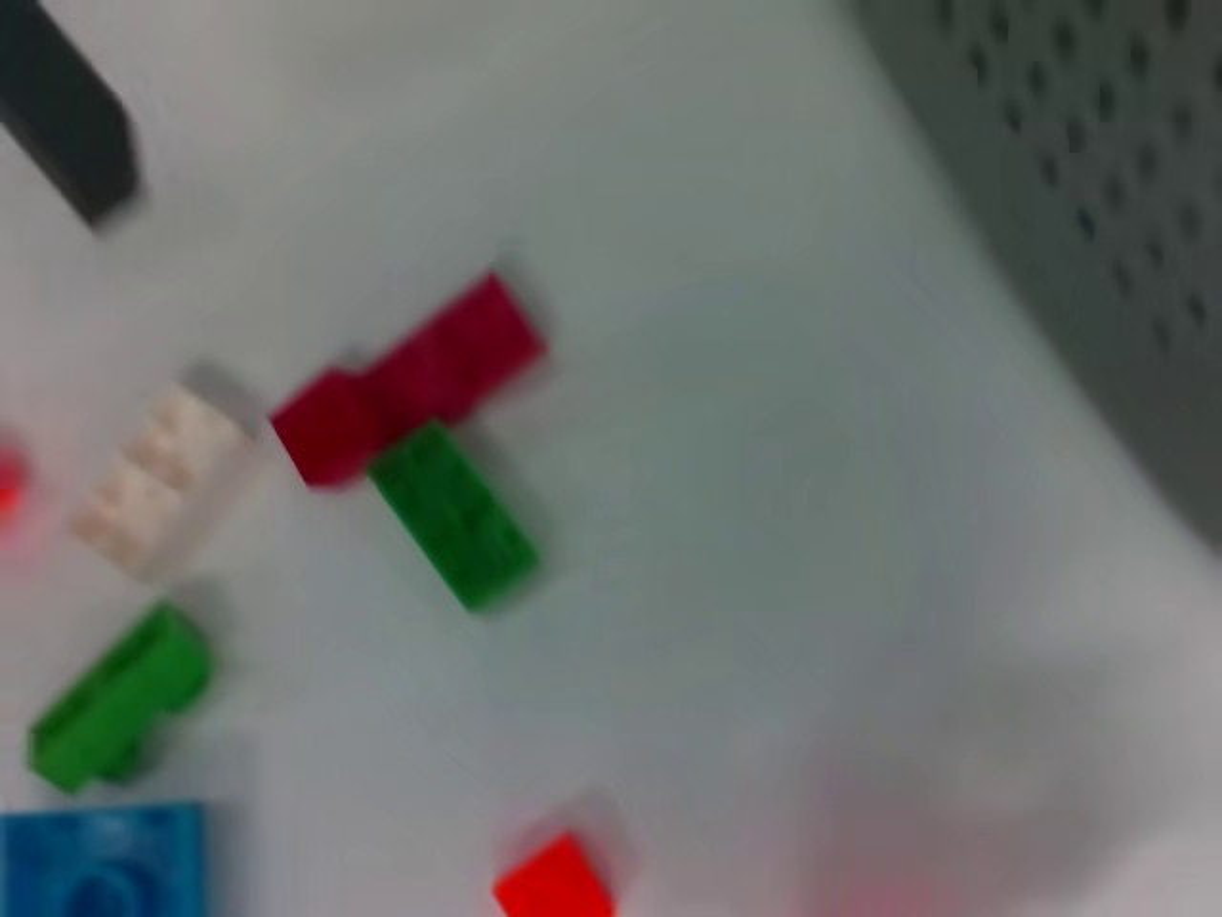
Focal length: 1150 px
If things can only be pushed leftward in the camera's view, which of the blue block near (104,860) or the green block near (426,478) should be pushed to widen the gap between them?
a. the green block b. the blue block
b
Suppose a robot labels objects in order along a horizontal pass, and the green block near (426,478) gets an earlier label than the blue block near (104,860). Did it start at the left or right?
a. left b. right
b
